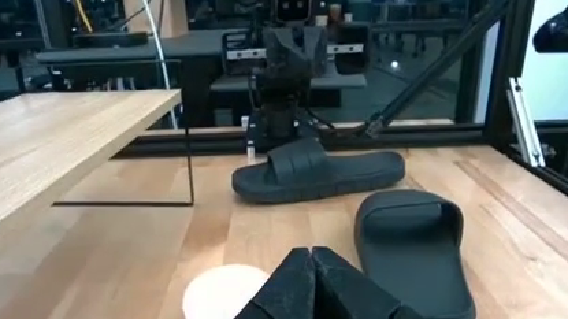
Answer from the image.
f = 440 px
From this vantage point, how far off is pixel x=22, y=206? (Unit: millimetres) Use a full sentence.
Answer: The distance between the camera and pixel x=22, y=206 comes out to 227 millimetres.
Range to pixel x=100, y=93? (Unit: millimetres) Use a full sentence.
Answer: The depth of pixel x=100, y=93 is 522 millimetres.
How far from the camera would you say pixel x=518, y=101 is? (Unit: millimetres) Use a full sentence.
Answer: The z-distance from the camera to pixel x=518, y=101 is 715 millimetres.
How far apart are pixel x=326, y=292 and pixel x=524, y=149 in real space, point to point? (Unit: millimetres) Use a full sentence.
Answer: A straight line from pixel x=326, y=292 to pixel x=524, y=149 would be 710 millimetres long.
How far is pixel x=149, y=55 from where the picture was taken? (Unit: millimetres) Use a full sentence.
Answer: The distance between the lens and pixel x=149, y=55 is 1041 millimetres.
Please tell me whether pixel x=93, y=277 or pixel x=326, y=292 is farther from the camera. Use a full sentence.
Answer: Depth comparison of pixel x=93, y=277 and pixel x=326, y=292: the farther is pixel x=93, y=277.
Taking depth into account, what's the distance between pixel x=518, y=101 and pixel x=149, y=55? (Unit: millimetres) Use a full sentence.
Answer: The distance from pixel x=518, y=101 to pixel x=149, y=55 is 772 millimetres.
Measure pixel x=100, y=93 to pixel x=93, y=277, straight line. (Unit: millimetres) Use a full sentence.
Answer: The direct distance between pixel x=100, y=93 and pixel x=93, y=277 works out to 222 millimetres.
